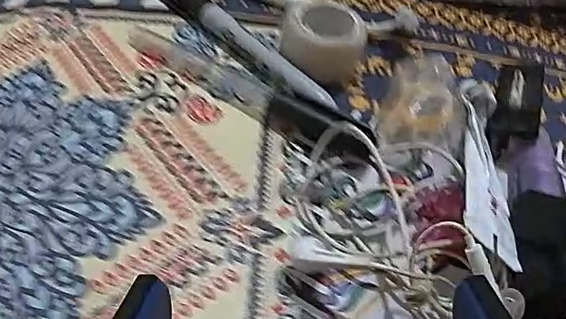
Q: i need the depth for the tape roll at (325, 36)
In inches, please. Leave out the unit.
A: 8.6
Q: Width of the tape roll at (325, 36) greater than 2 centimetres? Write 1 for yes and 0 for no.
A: 1
